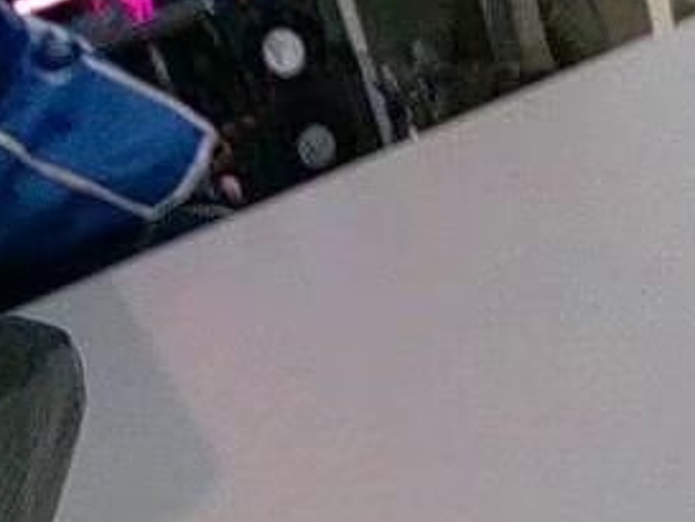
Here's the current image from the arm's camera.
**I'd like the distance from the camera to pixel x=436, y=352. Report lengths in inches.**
I'd say 17.8 inches.

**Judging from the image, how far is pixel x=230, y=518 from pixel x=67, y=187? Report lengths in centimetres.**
Estimated: 48.7 centimetres.

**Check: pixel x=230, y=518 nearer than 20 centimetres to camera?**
No

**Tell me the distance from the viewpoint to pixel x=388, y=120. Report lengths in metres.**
1.091 metres or so.

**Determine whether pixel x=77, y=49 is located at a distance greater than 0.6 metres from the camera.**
Yes

